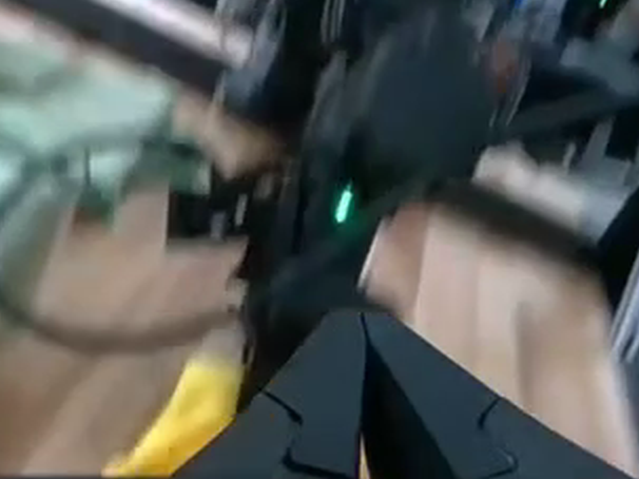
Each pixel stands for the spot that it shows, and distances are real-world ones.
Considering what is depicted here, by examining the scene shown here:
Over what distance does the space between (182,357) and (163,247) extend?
10.0cm

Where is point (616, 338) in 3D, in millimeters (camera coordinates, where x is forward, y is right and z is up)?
(618, 267, -89)

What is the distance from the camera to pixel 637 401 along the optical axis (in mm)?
559

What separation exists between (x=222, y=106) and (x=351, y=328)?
60.8 cm

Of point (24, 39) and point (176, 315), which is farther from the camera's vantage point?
point (24, 39)

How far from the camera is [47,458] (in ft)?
1.090

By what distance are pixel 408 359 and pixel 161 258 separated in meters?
0.412

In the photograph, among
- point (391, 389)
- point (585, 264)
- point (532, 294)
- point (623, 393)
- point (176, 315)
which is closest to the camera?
point (391, 389)

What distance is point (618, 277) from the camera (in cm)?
68.1

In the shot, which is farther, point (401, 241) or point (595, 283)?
point (595, 283)

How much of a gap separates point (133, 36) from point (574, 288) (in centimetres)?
51.4

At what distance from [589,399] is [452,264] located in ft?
0.524

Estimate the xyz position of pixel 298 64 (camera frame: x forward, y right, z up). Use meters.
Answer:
(0.664, -0.021, 0.171)

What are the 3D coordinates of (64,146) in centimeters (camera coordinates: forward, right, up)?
(47.2, -17.8, 6.5)

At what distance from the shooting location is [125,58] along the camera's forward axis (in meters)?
0.687

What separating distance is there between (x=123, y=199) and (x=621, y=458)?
1.347ft

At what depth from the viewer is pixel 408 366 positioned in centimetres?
8.2

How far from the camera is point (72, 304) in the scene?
0.414 m

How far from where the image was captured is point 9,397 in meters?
0.350

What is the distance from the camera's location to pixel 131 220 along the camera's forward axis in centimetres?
49.7

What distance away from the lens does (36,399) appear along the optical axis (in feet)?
1.164

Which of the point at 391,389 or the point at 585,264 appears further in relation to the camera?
the point at 585,264

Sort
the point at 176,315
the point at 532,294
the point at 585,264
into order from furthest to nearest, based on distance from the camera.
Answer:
the point at 585,264 → the point at 532,294 → the point at 176,315
